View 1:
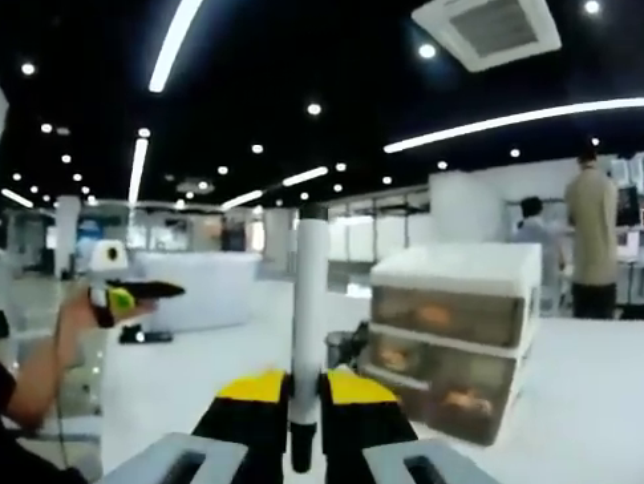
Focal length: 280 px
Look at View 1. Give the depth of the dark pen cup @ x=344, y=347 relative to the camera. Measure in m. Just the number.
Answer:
0.46
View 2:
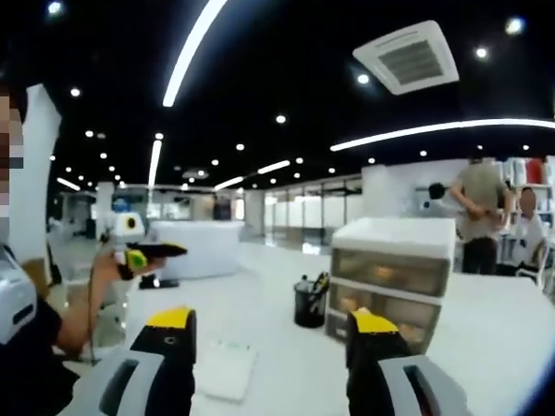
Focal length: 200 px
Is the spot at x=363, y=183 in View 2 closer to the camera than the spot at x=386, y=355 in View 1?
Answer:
No.
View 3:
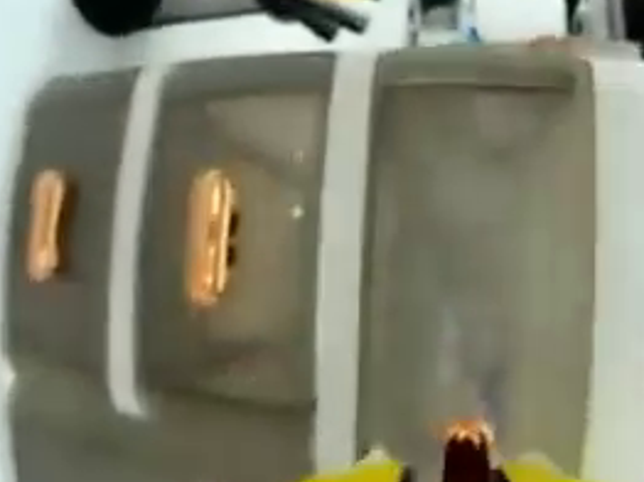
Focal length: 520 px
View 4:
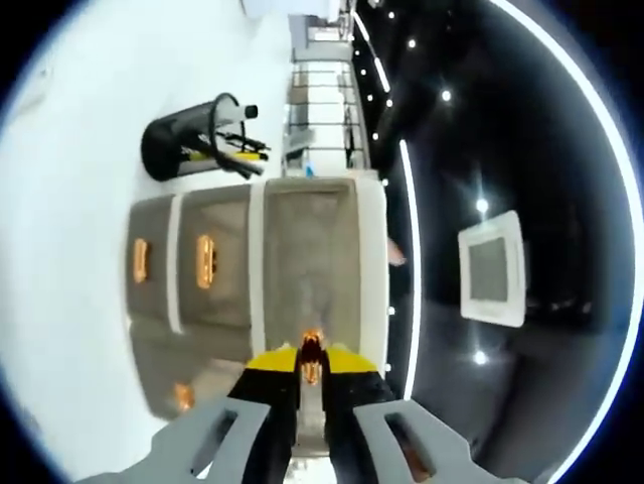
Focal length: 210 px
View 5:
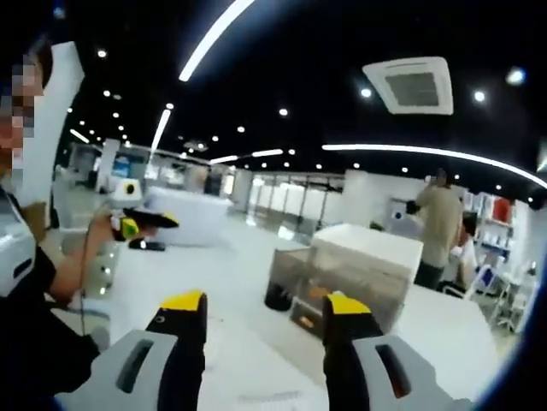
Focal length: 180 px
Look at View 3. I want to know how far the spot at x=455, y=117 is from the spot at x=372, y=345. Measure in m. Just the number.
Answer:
0.06
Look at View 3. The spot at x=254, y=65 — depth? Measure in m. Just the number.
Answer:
0.15
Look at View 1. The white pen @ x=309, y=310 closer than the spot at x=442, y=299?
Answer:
Yes.
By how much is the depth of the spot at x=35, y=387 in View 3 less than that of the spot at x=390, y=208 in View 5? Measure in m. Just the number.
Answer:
4.01
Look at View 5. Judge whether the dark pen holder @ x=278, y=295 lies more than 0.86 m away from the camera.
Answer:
No.
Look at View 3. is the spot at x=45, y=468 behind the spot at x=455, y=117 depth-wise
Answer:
Yes.
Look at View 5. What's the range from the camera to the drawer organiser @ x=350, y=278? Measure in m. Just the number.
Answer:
0.29
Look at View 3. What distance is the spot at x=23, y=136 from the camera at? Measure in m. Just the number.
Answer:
0.18
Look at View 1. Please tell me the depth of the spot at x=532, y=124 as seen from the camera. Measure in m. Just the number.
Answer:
3.10
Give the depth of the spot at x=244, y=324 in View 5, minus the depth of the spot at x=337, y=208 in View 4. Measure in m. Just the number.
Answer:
0.21
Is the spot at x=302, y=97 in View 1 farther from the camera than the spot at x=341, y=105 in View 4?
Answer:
No.
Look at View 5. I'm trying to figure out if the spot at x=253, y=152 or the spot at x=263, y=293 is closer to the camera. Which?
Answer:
spot at x=263, y=293
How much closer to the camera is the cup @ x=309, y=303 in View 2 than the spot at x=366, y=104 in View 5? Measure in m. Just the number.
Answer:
1.69
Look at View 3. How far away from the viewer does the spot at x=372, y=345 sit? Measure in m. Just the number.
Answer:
0.13
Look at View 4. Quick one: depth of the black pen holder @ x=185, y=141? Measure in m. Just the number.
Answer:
0.16
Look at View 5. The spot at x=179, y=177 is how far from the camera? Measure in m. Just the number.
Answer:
5.41
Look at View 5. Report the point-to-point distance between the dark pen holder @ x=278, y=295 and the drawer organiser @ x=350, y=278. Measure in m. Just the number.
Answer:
0.22
